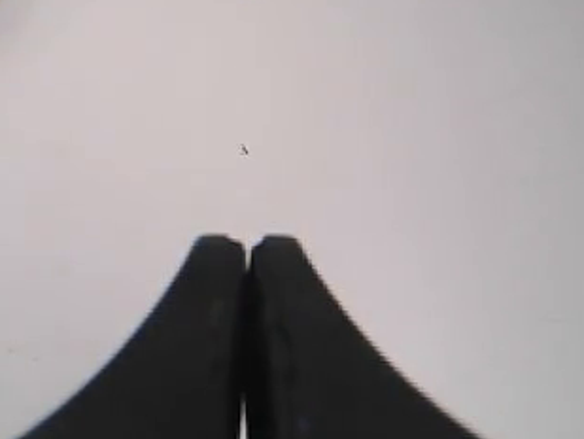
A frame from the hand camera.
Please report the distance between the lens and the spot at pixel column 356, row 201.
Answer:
About 16.1 inches.
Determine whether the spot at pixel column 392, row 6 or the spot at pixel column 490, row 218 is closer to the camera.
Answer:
The spot at pixel column 490, row 218.
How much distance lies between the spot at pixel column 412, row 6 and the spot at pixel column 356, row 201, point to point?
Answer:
About 7.6 inches.
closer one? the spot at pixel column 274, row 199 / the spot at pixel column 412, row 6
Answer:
The spot at pixel column 274, row 199.
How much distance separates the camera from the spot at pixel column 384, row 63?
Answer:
About 19.6 inches.
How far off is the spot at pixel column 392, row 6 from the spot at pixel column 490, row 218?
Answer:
About 7.4 inches.
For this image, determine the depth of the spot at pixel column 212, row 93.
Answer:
About 18.0 inches.
